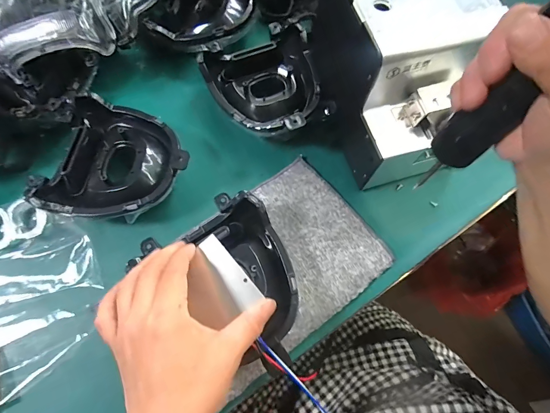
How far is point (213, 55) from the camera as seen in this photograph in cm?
36.6

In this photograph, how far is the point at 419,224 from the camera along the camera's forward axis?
34.9 centimetres

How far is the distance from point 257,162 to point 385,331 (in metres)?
0.334

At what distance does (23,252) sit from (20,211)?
0.046m

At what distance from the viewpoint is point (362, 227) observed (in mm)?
334

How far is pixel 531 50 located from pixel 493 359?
127.7 cm

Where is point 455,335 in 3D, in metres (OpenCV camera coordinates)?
(0.668, 0.476, 1.134)

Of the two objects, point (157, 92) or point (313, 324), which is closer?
point (313, 324)

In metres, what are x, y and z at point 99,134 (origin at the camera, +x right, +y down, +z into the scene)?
(-0.200, -0.083, 0.351)

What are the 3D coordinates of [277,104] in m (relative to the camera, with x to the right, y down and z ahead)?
(0.003, -0.125, 0.377)

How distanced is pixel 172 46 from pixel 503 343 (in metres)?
1.298

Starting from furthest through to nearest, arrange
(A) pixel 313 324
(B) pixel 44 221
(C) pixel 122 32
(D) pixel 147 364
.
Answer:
(C) pixel 122 32, (B) pixel 44 221, (A) pixel 313 324, (D) pixel 147 364

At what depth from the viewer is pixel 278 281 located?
0.283m

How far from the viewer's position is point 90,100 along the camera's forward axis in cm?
34.1

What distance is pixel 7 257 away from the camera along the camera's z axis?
12.67 inches

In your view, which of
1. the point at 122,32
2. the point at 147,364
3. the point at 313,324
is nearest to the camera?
the point at 147,364

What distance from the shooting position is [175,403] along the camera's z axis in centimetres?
17.9

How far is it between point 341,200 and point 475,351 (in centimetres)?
112.6

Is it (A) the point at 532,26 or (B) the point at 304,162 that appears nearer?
(A) the point at 532,26

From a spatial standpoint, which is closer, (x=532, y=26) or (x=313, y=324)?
(x=532, y=26)

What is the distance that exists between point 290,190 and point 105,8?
293 mm

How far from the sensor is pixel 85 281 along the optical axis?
315 millimetres

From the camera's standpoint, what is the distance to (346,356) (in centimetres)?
45.9
